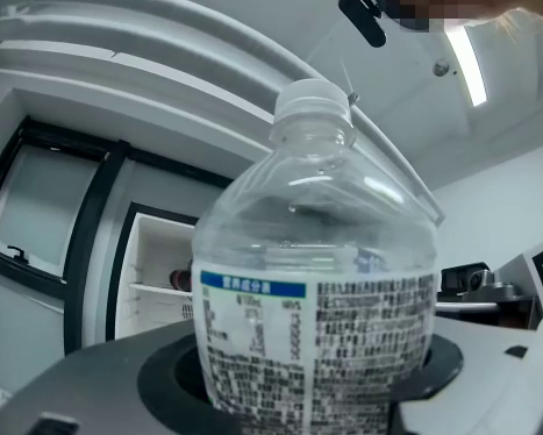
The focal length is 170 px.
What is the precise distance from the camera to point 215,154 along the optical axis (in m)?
1.02

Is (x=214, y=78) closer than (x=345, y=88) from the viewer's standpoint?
Yes

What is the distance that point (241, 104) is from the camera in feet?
3.07

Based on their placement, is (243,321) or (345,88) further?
(345,88)

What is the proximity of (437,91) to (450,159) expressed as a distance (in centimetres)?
119.7

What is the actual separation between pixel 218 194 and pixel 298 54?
165.6 cm

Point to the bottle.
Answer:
(315, 314)

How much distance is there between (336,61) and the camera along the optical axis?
1.45 meters

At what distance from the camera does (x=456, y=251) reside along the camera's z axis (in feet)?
5.13

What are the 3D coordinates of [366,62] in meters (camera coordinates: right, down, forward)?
(0.986, -1.746, 1.376)

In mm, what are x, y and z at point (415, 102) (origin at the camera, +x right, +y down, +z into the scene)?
(1873, -1576, 1618)

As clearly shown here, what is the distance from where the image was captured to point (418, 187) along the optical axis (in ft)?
4.48

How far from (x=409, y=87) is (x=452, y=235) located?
2.10 meters

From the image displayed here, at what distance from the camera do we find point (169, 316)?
0.47 metres

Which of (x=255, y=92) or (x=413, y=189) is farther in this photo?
(x=413, y=189)

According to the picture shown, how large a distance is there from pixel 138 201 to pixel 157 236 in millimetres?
737

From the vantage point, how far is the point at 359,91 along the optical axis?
1713mm

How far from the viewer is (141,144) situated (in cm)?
95.9
